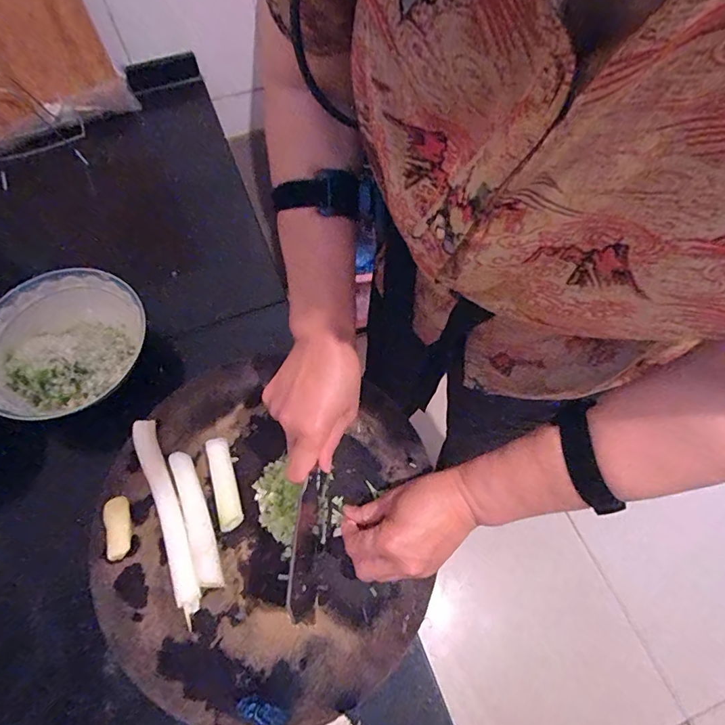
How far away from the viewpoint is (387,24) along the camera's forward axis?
0.198 meters

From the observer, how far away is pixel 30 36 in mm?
696

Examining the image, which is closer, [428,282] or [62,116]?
[428,282]

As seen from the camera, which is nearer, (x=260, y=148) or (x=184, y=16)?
(x=184, y=16)

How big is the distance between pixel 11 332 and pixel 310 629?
0.506 m

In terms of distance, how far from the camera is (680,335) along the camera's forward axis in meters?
0.227

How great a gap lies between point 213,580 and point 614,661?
1215 mm

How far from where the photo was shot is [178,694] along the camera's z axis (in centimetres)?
37.6

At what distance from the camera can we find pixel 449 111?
8.45 inches

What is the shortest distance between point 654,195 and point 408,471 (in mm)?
346

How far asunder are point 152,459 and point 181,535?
9.0 centimetres

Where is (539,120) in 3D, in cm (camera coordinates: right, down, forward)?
(7.2, -9.9, 18.2)

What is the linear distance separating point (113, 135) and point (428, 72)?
0.841 m

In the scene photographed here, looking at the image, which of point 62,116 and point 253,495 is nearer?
point 253,495

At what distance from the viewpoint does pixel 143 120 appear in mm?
841

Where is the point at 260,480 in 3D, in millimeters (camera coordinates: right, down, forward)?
(-109, 126, 459)

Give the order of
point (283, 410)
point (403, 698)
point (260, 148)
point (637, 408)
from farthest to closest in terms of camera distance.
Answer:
1. point (260, 148)
2. point (403, 698)
3. point (283, 410)
4. point (637, 408)

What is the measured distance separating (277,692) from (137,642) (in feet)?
0.451

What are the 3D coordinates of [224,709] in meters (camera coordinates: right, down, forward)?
(-0.120, 0.302, 0.372)

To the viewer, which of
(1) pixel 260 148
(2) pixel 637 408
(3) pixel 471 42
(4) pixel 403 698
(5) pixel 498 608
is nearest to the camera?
(3) pixel 471 42

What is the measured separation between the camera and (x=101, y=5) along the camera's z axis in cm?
73.0

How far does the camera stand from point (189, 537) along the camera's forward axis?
0.423m

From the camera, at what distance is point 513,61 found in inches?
7.51
